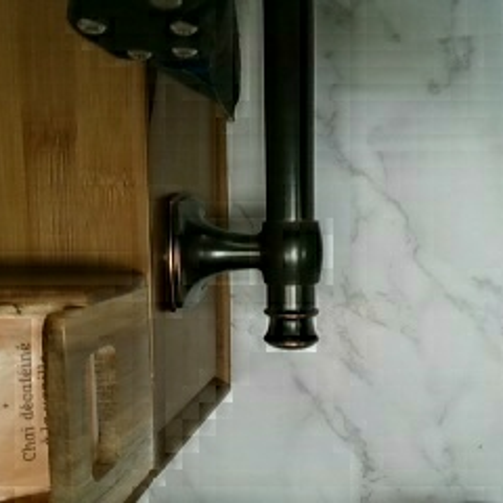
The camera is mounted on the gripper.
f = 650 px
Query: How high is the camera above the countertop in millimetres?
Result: 353
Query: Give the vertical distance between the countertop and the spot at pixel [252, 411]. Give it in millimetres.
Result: 0
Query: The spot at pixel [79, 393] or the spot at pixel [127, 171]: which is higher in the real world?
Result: spot at pixel [79, 393]
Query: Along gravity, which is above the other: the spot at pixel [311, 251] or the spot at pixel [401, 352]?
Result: spot at pixel [311, 251]
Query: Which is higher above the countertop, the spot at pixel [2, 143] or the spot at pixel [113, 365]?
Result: spot at pixel [113, 365]
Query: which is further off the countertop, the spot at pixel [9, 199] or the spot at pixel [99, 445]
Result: spot at pixel [99, 445]
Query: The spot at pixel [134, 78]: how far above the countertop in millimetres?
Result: 127
